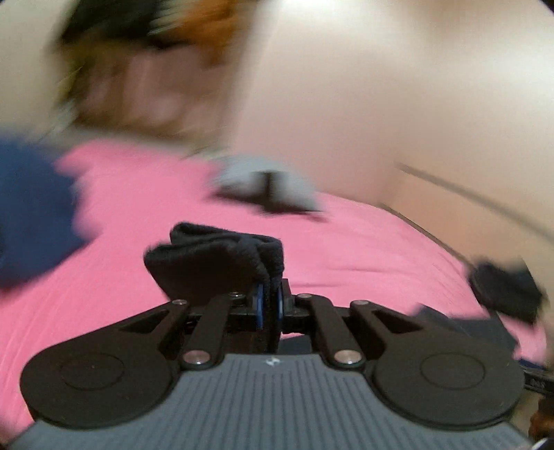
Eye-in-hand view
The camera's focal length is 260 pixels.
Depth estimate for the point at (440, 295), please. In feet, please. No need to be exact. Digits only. 2
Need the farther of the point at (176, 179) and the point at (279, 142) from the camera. point at (279, 142)
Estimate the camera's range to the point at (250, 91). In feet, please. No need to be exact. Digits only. 4
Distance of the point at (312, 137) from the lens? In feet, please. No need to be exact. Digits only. 5
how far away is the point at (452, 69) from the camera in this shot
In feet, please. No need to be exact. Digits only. 4
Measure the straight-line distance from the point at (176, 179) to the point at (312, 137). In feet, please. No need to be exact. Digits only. 3
